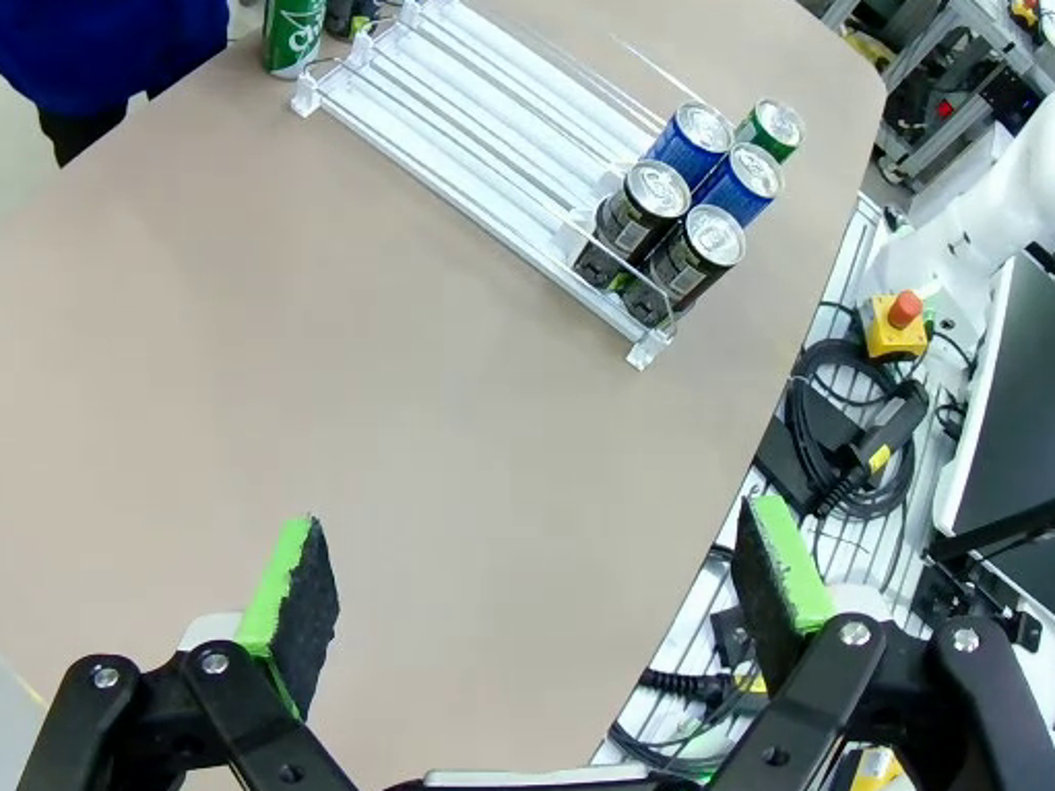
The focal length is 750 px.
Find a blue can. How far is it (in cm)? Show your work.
Location: (694, 139)
Opposite edges: (667, 125), (717, 162)
Size in the image = √((717 - 667)² + (162 - 125)²) = 62 px
True size ≈ 4.8 cm
Depth = focal length × true size / size in the image = 750 × 4.8 / 62 = 58.1 cm
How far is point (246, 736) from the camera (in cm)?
8.2
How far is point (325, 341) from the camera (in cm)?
54.0
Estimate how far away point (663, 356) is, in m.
0.62
